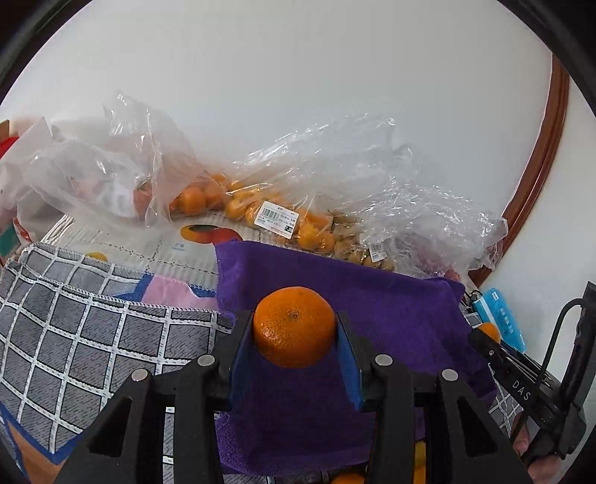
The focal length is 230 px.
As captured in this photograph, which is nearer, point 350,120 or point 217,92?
point 350,120

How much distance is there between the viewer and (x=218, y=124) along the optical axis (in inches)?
12.02

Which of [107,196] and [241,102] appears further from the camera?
[241,102]

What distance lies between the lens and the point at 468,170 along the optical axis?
37.6 centimetres

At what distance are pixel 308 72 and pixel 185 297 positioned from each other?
0.352 metres

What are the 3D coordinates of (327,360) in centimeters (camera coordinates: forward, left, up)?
(19.5, -3.1, -9.4)

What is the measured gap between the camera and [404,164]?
1.141 feet

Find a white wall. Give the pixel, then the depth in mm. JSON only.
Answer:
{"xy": [298, 93], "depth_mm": 287}

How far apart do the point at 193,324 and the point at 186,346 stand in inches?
0.86

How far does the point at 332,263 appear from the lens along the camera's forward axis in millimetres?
261

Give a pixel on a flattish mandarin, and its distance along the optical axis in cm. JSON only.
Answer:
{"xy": [294, 326], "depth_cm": 9.9}

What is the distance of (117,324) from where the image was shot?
0.480ft

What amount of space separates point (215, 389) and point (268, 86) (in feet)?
1.222

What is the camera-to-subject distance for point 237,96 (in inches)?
11.08

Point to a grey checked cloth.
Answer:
[86, 335]

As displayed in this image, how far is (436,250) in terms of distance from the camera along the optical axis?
32.1cm

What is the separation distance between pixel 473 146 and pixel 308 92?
371 mm

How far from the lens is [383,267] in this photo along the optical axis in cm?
33.5

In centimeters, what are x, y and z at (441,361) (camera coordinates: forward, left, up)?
(22.7, -18.9, -13.1)

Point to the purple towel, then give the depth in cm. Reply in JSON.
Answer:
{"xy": [372, 298], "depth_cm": 28.1}

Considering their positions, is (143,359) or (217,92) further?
(217,92)
